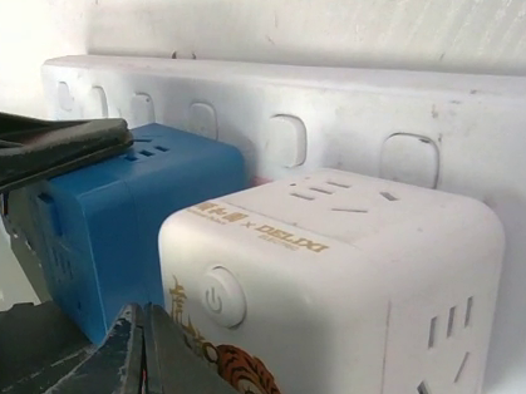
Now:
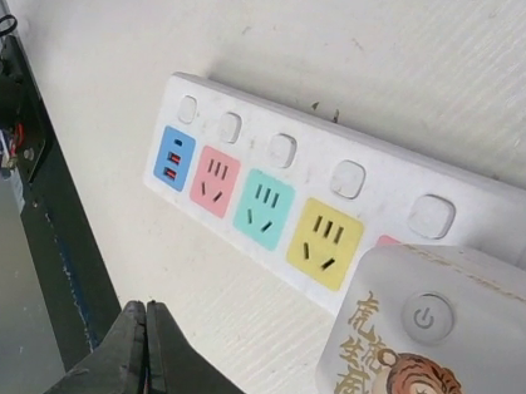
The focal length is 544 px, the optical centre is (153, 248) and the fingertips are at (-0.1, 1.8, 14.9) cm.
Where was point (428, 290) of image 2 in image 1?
[215, 261]
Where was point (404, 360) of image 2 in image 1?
[223, 354]
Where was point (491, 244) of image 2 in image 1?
[347, 156]
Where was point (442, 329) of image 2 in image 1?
[236, 309]
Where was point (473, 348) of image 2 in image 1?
[270, 325]
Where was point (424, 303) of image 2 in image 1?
[213, 279]
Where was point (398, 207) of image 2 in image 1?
[254, 140]
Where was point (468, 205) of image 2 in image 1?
[314, 114]
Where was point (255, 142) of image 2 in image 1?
[121, 110]
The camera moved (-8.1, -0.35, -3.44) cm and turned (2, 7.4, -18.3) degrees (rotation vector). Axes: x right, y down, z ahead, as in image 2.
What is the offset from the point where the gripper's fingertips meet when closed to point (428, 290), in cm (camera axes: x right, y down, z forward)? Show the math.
Same point in image 1: (215, 261)
Lens distortion: small
Without the rotation = (215, 261) rotated by (-2, -7.4, 18.3) degrees = (136, 287)
Parallax in x = 136 - 428 = -292 px
Pixels from centre = 136 - 153 = -17 px
Depth = (focal length * move right - pixels from centre * move ahead) / parallax = (544 * (-8.1) - (-17) * (-3.44)) / (-292) = (-4406.4 - 58.48) / (-292) = -4464.88 / (-292) = 15.3 cm
Right of the camera = (x - centre x) * depth / focal length = (428 - 153) * 15.3 / 544 = 7.7 cm
Down from the camera = (y - centre y) * depth / focal length = (290 - 248) * 15.3 / 544 = 1.2 cm
Offset = (right, down, depth) - fingertips = (7.7, 1.2, 15.3) - (-0.1, 1.8, 14.9) = (7.8, -0.6, 0.4) cm
If I closed now, would that point be between the fingertips? no
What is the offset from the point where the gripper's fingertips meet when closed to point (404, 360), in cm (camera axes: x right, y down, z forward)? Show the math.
Same point in image 1: (223, 354)
Lens distortion: small
Without the rotation = (223, 354) rotated by (-2, -7.4, 18.3) degrees = (114, 379)
Parallax in x = 114 - 404 = -290 px
Pixels from centre = 114 - 153 = -39 px
Depth = (focal length * move right - pixels from centre * move ahead) / parallax = (544 * (-8.1) - (-39) * (-3.44)) / (-290) = (-4406.4 - 134.16) / (-290) = -4540.56 / (-290) = 15.7 cm
Right of the camera = (x - centre x) * depth / focal length = (404 - 153) * 15.7 / 544 = 7.2 cm
Down from the camera = (y - centre y) * depth / focal length = (360 - 248) * 15.7 / 544 = 3.2 cm
Offset = (right, down, depth) - fingertips = (7.2, 3.2, 15.7) - (-0.1, 1.8, 14.9) = (7.3, 1.4, 0.8) cm
If I closed now, would that point be between the fingertips? no
